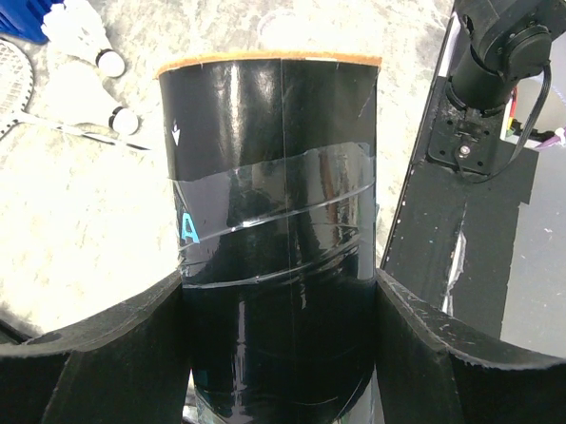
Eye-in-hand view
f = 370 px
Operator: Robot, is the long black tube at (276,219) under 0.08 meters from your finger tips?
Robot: Yes.
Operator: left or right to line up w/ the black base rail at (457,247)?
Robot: The black base rail at (457,247)? right.
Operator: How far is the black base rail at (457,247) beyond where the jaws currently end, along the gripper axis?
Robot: Approximately 137 millimeters.
